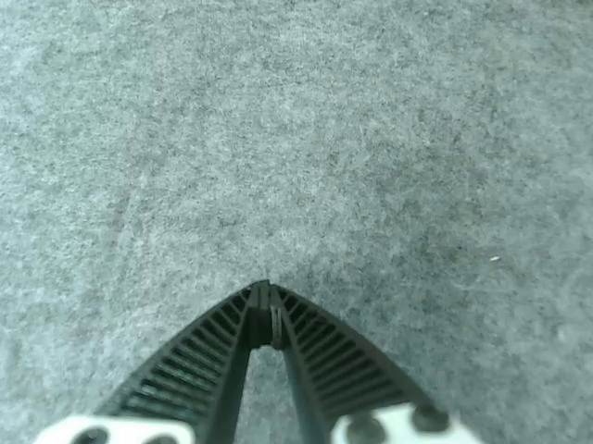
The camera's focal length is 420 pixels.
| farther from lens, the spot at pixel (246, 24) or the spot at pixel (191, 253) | spot at pixel (246, 24) |
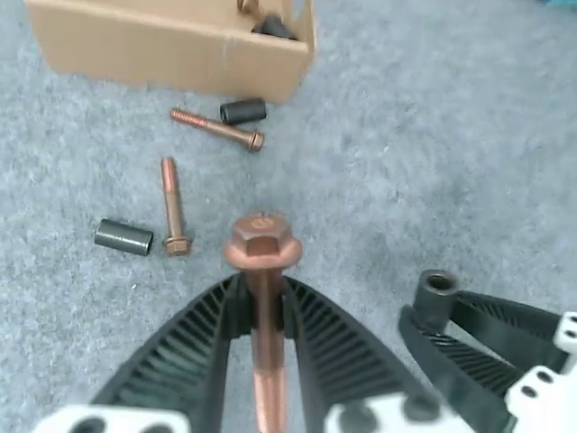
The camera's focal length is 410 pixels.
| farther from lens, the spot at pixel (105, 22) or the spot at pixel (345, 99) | spot at pixel (345, 99) |
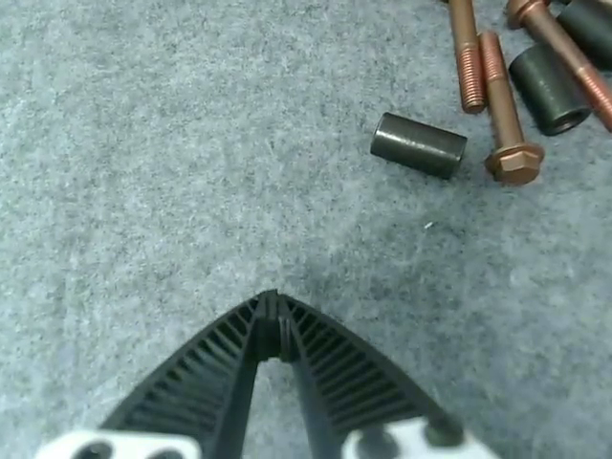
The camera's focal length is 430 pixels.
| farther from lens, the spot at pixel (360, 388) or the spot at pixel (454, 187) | spot at pixel (454, 187) |
